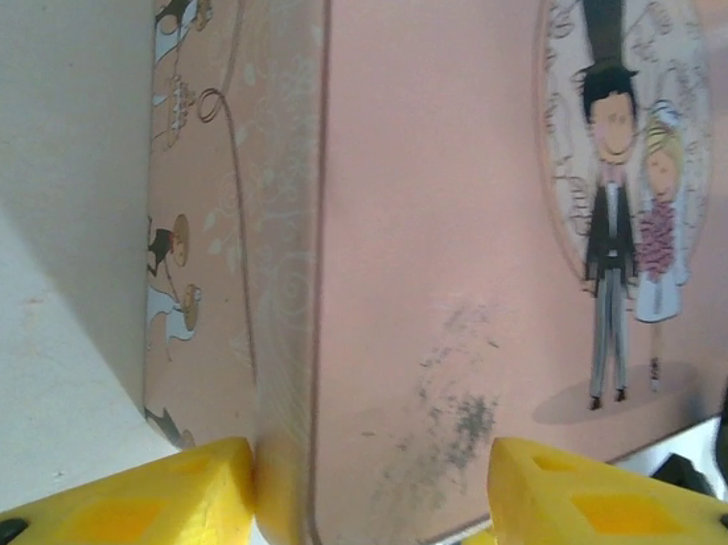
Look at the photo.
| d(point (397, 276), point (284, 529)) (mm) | 47 |
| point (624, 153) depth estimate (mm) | 149 |
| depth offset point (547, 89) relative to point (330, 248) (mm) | 39 |
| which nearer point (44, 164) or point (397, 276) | point (397, 276) |
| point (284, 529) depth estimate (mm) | 86 |
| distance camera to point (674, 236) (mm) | 172 |
